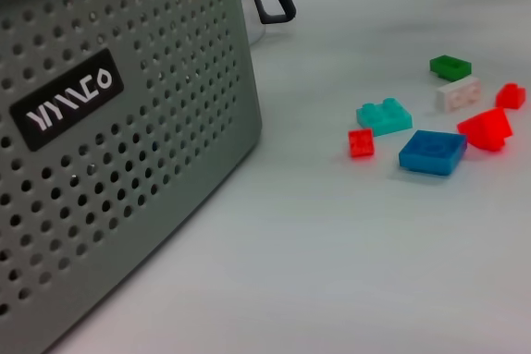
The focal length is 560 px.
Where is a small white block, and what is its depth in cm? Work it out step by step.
Position in the image: (461, 93)
Edge pixels: (437, 102), (480, 86)
Size in the image = √((480 − 437)² + (102 − 86)²) = 46 px
True size ≈ 3.3 cm
Distance from the camera = focal length × true size ÷ size in the image = 560 × 3.3 ÷ 46 = 40.2 cm
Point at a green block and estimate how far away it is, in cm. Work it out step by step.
Position in the image: (450, 68)
Edge pixels: (430, 63), (468, 74)
Size in the image = √((468 − 430)² + (74 − 63)²) = 40 px
True size ≈ 3.2 cm
Distance from the camera = focal length × true size ÷ size in the image = 560 × 3.2 ÷ 40 = 44.8 cm
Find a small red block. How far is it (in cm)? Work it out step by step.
Position in the image: (361, 138)
Edge pixels: (360, 129), (363, 156)
Size in the image = √((363 − 360)² + (156 − 129)²) = 27 px
True size ≈ 1.7 cm
Distance from the camera = focal length × true size ÷ size in the image = 560 × 1.7 ÷ 27 = 35.3 cm
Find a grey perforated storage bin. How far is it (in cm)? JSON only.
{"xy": [109, 160], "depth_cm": 26.9}
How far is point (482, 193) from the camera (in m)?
0.311
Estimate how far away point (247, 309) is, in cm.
26.4
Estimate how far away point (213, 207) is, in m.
0.345
